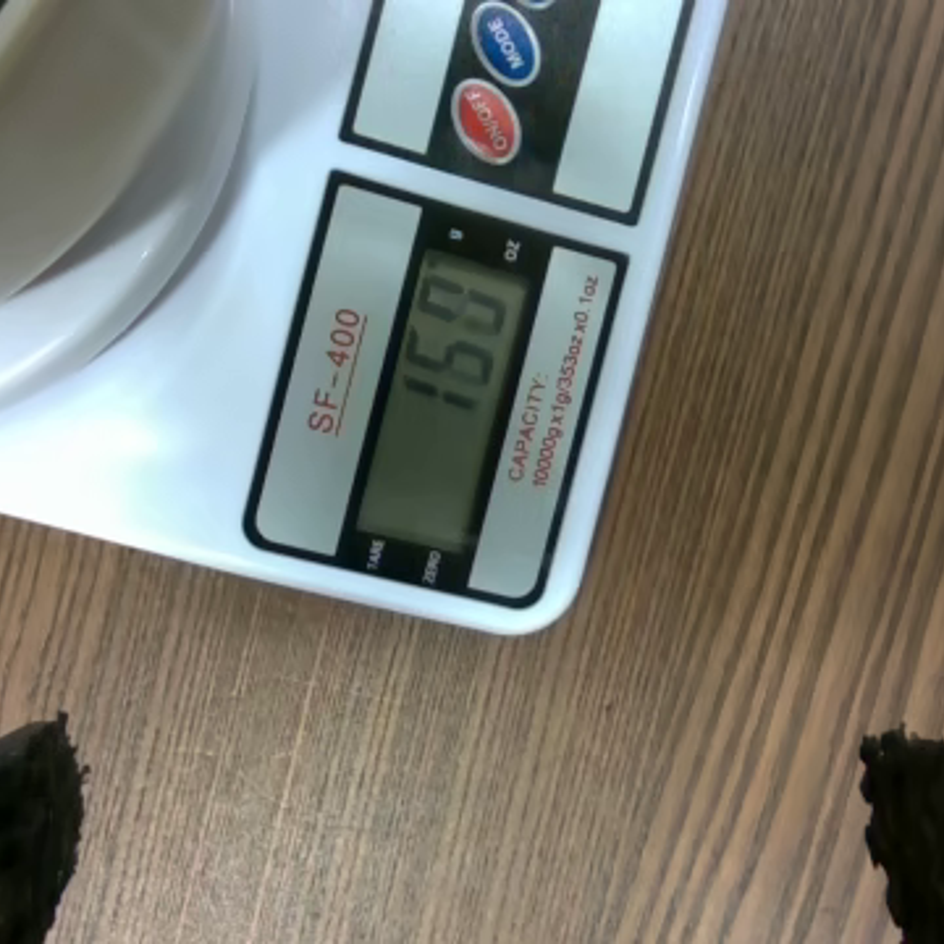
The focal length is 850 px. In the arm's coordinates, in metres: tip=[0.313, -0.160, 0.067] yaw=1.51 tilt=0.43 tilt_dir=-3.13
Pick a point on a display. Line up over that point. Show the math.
Display: at (452, 394)
Going straight down, the gripper lands at: (501, 648)
Offset right in the picture ≈ -0.009 m
Offset up in the picture ≈ 0.047 m
Picture right, in the arm's axes = (cos(yaw), sin(yaw)) = (cos(1.51), sin(1.51)) = (0.061, 0.998)
Picture up, in the arm's axes = (-sin(yaw), cos(yaw)) = (-0.998, 0.061)
Move = offset right × picture right + offset up × picture up = -0.009 × (0.061, 0.998) + 0.047 × (-0.998, 0.061) = (-0.047, -0.006) m
New position = tip + move = (0.313, -0.160) + (-0.047, -0.006) = (0.266, -0.166) m
Length of the move = √((-0.047)² + (-0.006)²) = 0.047 m
Lined up before moving (within 0.02 m)? 0.047 ≥ 0.02, so no
